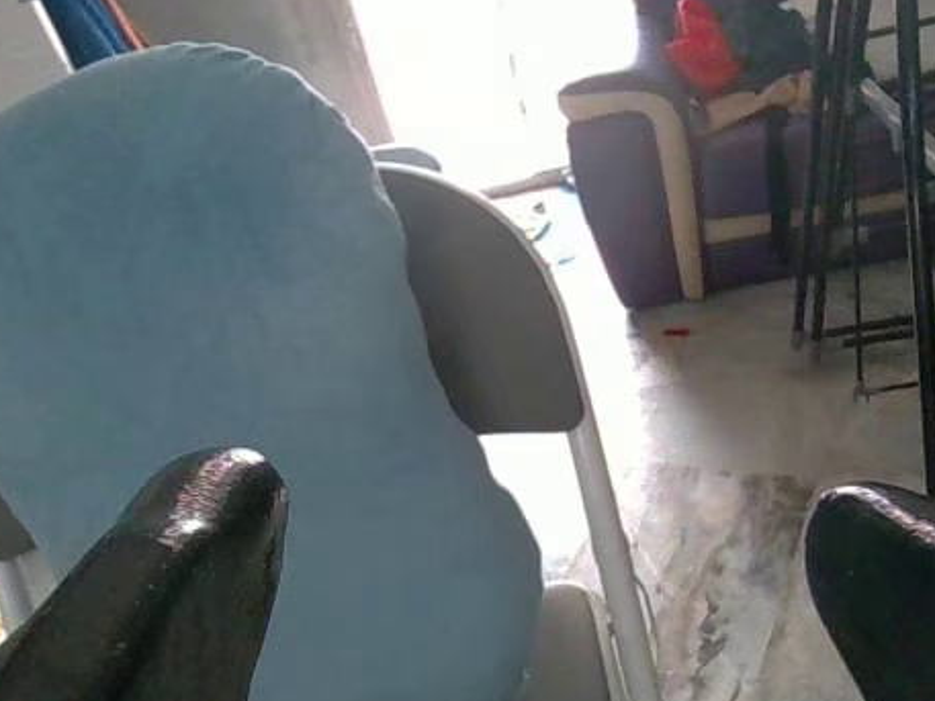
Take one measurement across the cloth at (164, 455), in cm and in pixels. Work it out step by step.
Physical size ≈ 25.7 cm
Edge pixels: (18, 517), (427, 345)
Size in the image = √((427 - 18)² + (517 - 345)²) = 444 px
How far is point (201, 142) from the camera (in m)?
0.43
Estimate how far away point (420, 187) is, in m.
0.49
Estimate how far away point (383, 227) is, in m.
0.44
